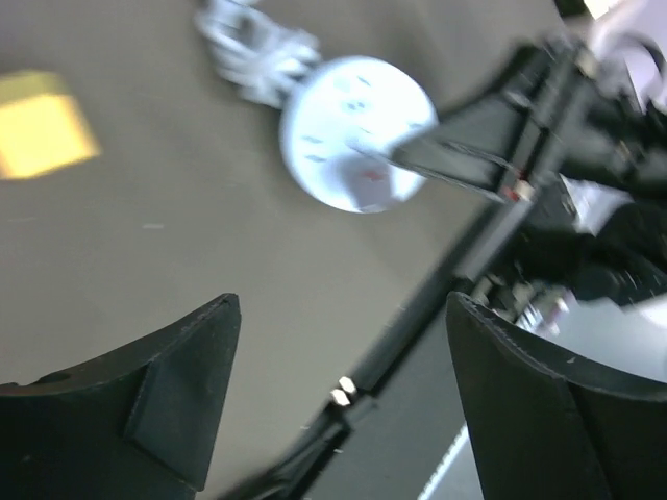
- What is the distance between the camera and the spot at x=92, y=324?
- 244 millimeters.
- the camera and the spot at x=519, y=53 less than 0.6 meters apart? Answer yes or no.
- Yes.
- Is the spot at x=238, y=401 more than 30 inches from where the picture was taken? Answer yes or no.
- No.
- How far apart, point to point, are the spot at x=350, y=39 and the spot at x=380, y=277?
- 197 millimeters.
